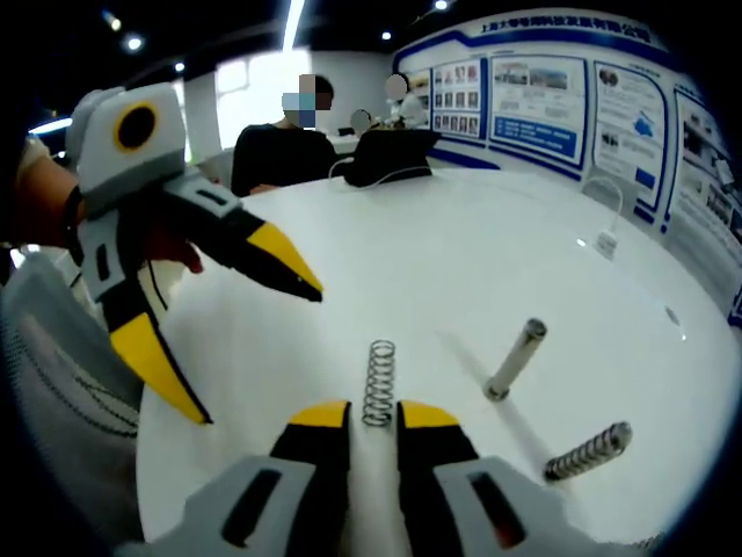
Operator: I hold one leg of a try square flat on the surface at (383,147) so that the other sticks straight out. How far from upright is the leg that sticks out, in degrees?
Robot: 73°
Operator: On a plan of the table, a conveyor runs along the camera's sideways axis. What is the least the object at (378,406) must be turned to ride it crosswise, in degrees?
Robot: 7°
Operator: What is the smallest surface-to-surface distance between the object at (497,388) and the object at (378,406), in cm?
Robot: 5.5 centimetres
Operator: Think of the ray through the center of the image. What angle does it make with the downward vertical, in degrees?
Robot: 54°
